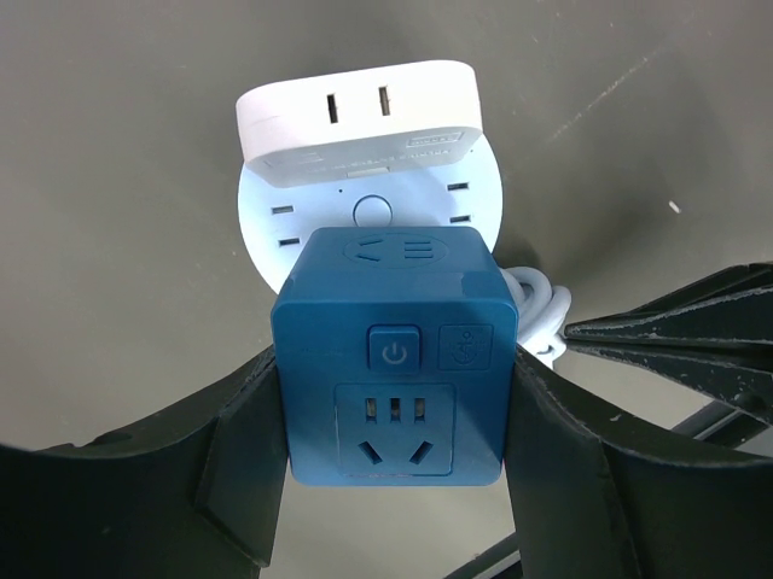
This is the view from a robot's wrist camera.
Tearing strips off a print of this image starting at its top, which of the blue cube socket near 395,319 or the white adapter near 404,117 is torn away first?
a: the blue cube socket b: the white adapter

b

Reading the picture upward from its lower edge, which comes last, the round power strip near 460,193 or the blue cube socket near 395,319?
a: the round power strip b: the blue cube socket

a

